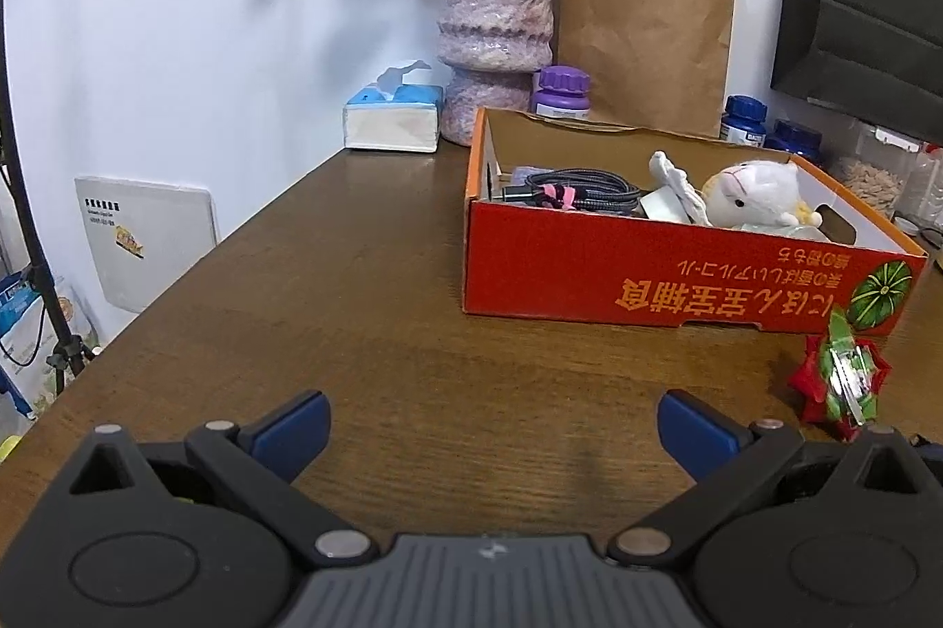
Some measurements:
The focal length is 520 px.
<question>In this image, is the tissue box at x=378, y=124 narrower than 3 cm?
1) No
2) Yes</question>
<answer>1</answer>
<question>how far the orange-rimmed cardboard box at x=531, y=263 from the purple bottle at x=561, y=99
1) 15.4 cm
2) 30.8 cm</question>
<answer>2</answer>
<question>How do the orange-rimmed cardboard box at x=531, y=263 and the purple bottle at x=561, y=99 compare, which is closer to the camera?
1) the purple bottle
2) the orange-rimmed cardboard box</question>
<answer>2</answer>
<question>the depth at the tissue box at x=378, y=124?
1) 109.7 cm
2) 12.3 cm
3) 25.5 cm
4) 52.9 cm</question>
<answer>4</answer>
